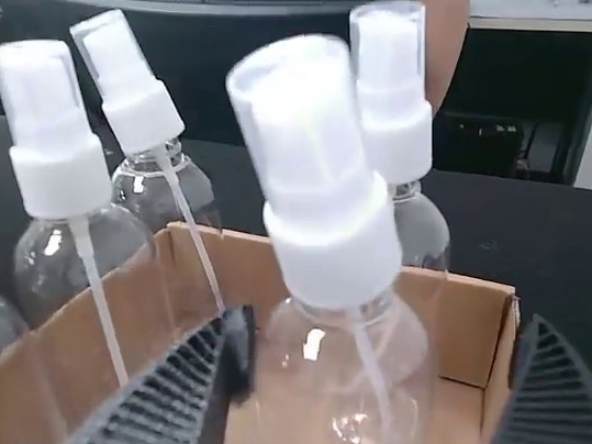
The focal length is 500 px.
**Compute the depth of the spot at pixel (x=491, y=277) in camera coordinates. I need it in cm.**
27.7 cm

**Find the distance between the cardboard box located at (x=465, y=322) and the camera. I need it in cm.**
19.6 cm

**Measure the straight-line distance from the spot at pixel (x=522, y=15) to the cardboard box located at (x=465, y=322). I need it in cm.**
171.1 cm

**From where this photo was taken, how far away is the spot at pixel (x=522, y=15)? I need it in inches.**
63.4 in

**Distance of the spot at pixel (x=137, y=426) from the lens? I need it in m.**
0.086 m

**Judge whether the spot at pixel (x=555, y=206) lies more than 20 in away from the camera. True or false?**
false

